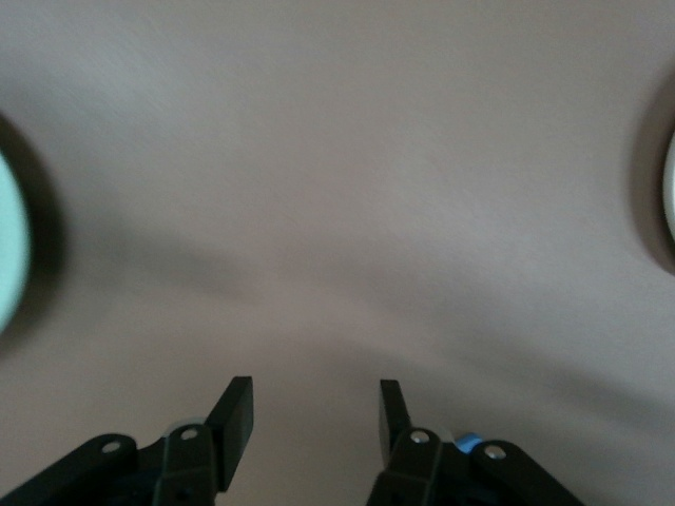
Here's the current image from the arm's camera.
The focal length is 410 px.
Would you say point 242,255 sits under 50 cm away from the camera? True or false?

True.

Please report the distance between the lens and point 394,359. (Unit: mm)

Approx. 306 mm.

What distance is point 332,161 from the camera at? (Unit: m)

Approx. 0.274 m.

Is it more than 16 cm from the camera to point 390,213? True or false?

True.

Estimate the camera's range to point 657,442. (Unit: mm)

Approx. 353 mm.

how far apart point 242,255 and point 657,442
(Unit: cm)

Approx. 38.6 cm.

